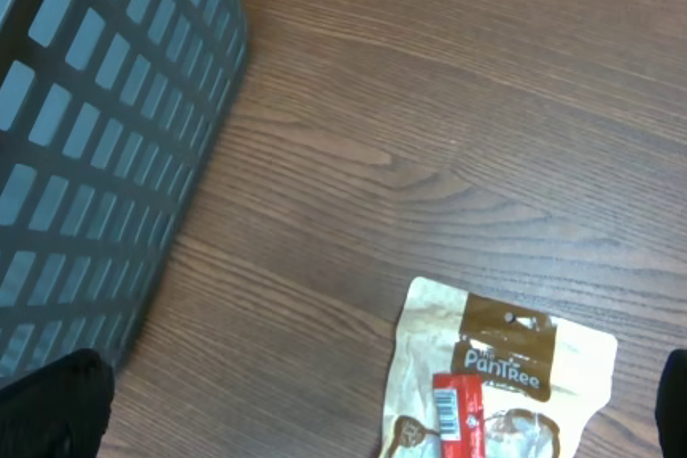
The lateral offset of the snack bag at (503, 369) from the gripper fingertips is 9 cm to the right.
The grey basket at (35, 172) lies to the gripper's left.
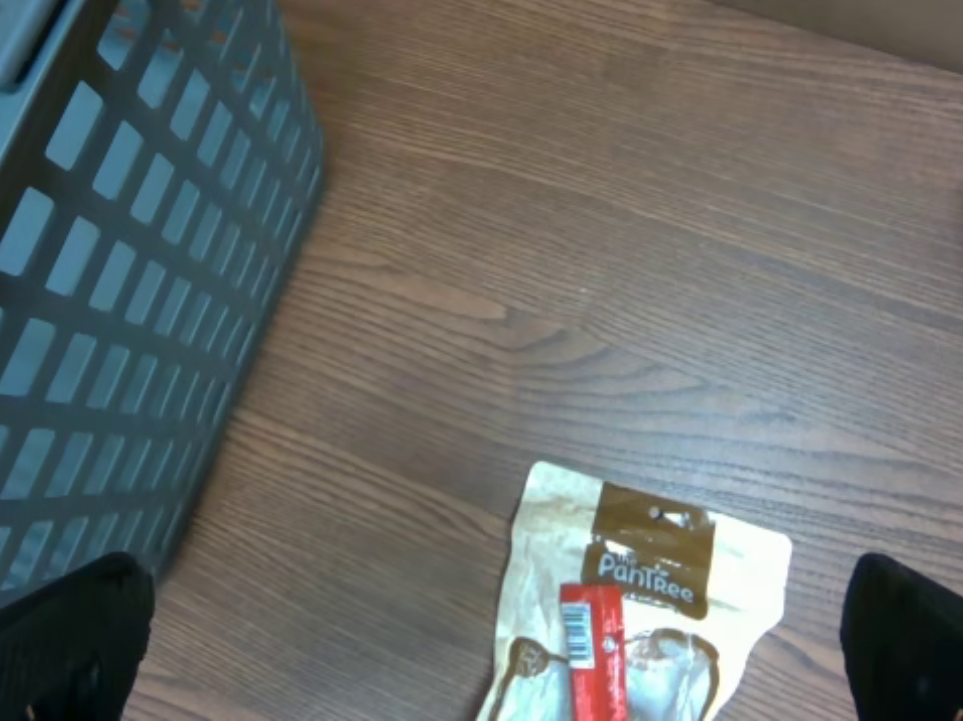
The lateral offset of the grey basket at (51, 339) from the gripper fingertips is 14 cm to the left.
The snack bag at (647, 579) lies to the gripper's right.
